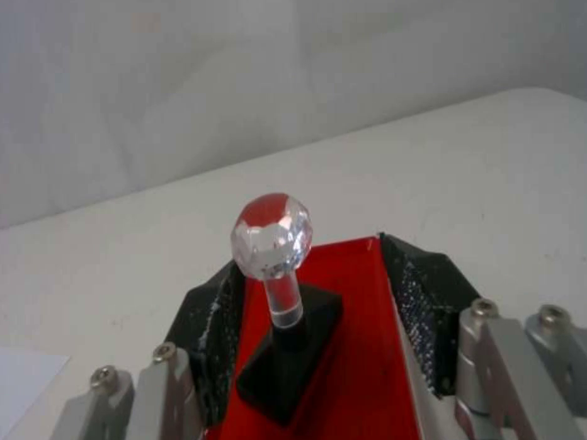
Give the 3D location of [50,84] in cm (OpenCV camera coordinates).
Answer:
(-26.9, -11.3, 33.8)

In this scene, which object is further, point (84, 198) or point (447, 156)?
point (84, 198)

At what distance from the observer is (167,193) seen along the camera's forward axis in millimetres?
369

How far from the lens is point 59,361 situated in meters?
0.212

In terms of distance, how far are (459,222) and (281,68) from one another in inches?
8.51

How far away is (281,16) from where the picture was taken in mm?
313

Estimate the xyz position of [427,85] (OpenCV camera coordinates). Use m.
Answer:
(0.153, -0.115, 0.345)

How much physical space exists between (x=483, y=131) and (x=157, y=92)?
0.349 m

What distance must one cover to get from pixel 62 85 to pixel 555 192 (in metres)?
0.474

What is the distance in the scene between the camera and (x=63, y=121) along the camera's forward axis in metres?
0.356

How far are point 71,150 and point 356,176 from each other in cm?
34.1

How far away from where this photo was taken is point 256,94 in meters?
0.348

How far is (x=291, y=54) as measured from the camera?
329 mm

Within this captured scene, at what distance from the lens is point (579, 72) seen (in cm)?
33.6

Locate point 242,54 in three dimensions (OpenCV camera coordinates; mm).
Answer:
(-55, -134, 329)

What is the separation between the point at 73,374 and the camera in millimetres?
200

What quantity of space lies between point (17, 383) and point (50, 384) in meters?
0.029

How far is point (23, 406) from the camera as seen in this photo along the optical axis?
0.624ft

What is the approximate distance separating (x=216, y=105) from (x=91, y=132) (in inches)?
6.01

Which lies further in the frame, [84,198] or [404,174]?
[84,198]
